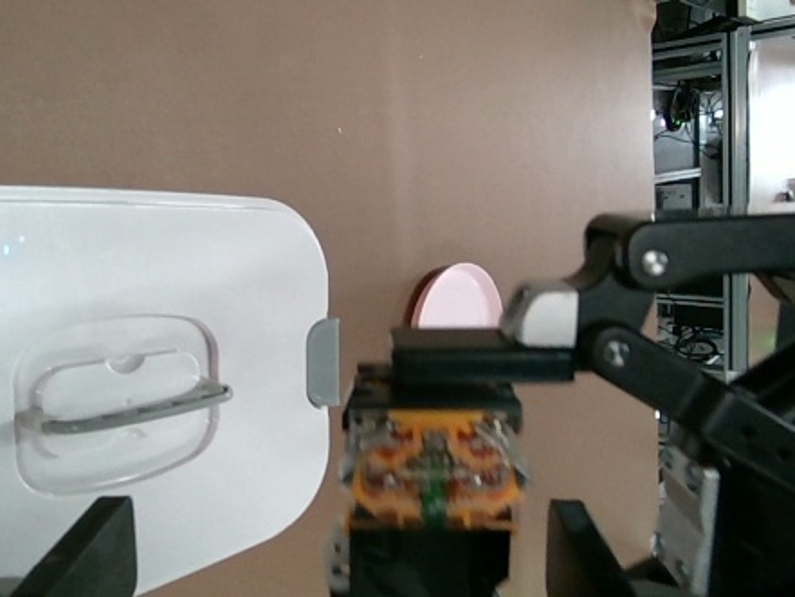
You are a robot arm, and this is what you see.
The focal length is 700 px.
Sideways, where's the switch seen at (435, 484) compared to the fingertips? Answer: For the switch seen at (435, 484): 2.1cm right.
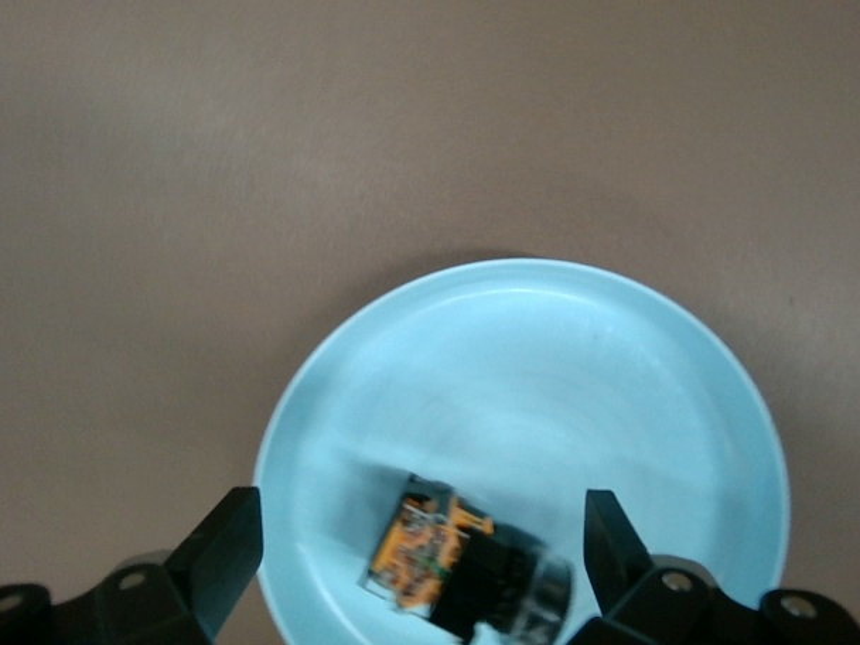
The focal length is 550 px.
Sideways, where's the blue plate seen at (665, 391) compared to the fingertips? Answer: For the blue plate seen at (665, 391): 8.6cm right.
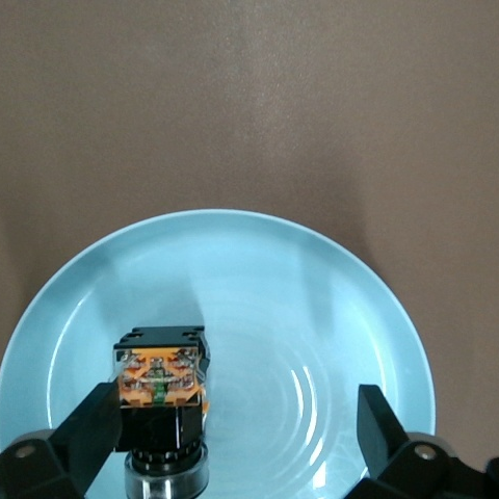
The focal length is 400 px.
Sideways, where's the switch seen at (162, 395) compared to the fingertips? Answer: For the switch seen at (162, 395): 2.9cm left.
